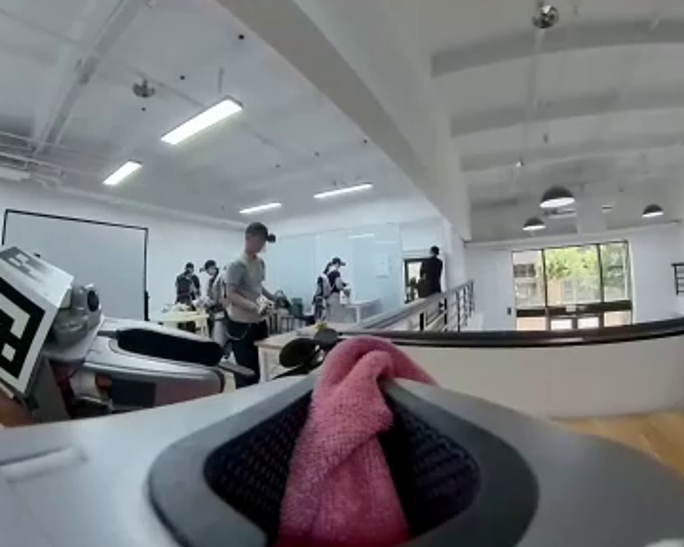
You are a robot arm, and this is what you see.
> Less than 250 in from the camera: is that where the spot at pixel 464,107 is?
Yes
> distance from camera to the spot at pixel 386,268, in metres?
5.302 m
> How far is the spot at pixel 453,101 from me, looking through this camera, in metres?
3.244 m
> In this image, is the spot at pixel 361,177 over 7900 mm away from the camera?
No
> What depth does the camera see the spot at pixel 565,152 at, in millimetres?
3813 mm
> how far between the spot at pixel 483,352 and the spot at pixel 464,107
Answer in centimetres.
375.3 cm
